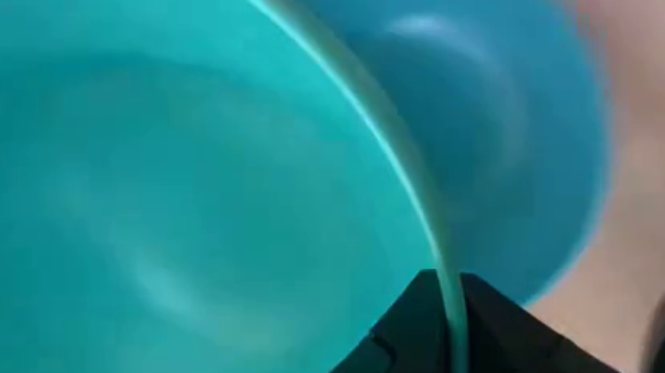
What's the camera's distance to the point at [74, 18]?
Maybe 4.7 inches.
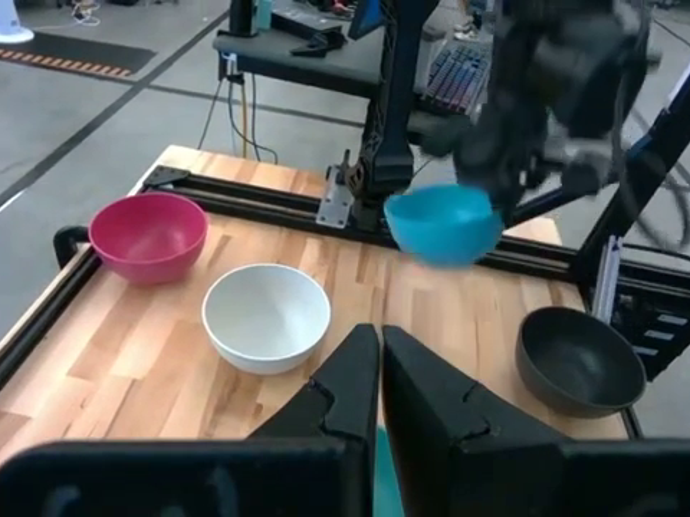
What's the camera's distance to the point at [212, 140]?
Maybe 102.1 inches.
